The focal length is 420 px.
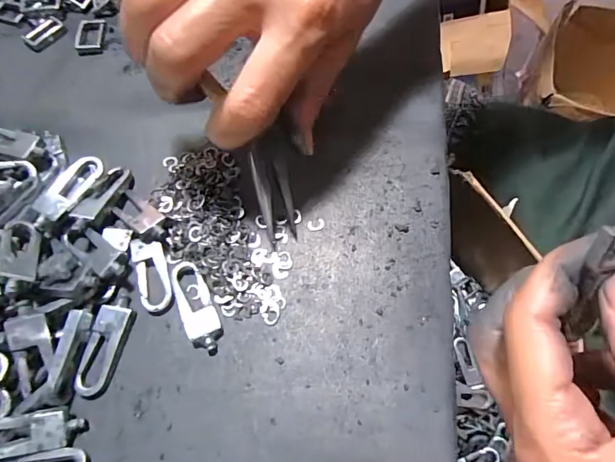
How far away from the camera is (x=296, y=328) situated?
0.189 metres

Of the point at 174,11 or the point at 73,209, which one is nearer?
the point at 174,11

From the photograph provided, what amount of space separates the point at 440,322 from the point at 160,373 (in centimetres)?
12.7

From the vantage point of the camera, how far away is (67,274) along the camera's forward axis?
0.181 metres

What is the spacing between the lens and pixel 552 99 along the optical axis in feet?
2.704

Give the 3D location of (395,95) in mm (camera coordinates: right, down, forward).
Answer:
(51, -79, 243)

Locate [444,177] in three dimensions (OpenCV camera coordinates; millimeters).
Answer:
(72, -28, 220)

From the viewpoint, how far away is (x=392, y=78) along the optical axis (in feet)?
0.814

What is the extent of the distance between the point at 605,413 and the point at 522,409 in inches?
2.62

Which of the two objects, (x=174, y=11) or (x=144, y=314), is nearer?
(x=174, y=11)

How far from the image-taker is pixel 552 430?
0.126 metres

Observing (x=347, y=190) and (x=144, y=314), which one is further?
(x=347, y=190)

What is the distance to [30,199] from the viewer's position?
0.205 meters

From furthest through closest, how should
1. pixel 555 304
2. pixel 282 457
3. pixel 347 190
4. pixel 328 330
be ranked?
1. pixel 347 190
2. pixel 328 330
3. pixel 282 457
4. pixel 555 304

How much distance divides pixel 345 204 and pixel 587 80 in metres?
1.172

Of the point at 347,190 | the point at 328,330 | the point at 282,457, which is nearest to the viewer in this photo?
the point at 282,457

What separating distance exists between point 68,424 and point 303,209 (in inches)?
5.45

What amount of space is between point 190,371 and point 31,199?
117 millimetres

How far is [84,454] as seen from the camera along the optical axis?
168 millimetres

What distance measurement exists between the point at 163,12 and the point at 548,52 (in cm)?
89.3

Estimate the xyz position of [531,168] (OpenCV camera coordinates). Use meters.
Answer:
(0.191, -0.053, 0.356)

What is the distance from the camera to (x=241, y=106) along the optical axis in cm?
16.1

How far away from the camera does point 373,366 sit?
0.591ft
